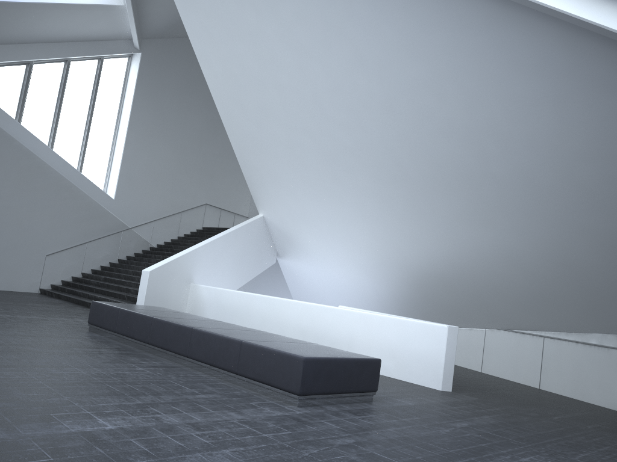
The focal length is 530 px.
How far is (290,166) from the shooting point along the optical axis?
48.2 feet

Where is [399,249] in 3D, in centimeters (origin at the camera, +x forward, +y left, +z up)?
(1348, -229, -48)

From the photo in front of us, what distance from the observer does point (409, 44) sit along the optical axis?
8.84 metres

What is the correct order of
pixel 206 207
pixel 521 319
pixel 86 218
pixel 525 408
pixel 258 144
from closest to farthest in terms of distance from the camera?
1. pixel 525 408
2. pixel 521 319
3. pixel 258 144
4. pixel 86 218
5. pixel 206 207

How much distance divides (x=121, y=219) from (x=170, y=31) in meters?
7.80

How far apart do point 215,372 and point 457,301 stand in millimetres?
7685

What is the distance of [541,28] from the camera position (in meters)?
7.05

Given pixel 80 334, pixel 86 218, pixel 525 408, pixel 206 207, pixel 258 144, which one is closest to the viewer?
pixel 525 408

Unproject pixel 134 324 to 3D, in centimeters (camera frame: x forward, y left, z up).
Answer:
(889, 290, -156)

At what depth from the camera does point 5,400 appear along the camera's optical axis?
15.3 feet

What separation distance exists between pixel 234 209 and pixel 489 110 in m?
19.3

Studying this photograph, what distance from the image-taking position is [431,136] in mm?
9911

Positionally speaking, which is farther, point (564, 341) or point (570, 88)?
point (564, 341)

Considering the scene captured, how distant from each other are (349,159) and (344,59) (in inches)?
106

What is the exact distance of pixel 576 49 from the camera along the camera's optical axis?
690 cm

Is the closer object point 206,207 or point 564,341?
point 564,341

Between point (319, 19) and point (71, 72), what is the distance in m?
12.5

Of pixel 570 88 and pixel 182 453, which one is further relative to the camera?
pixel 570 88

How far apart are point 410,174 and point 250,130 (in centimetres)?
562

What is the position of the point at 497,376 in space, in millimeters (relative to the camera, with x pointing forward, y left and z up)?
(12407, -4386, -3379)

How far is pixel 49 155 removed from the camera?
17744 mm

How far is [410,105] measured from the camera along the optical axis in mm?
9765

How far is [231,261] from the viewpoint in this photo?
16.8m
